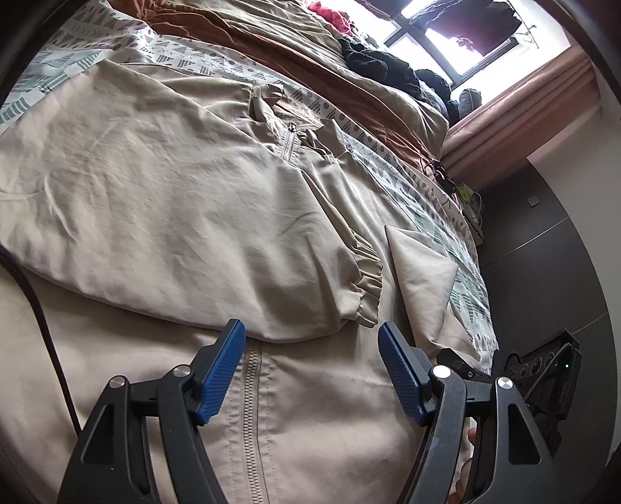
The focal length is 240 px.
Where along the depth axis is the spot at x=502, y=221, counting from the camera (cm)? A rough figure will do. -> The depth of the spot at x=502, y=221 is 131cm.
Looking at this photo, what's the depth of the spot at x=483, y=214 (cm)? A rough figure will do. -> The spot at x=483, y=214 has a depth from the camera of 145cm.
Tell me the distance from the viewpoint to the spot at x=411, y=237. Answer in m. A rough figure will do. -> The spot at x=411, y=237 sits 0.38m from the camera.
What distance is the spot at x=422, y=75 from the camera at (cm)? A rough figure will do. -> The spot at x=422, y=75 has a depth from the camera of 120cm.
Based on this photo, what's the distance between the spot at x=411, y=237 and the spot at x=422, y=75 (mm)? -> As the crow flies, the spot at x=411, y=237 to the spot at x=422, y=75 is 1714mm.
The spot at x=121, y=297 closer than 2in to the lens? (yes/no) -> No.
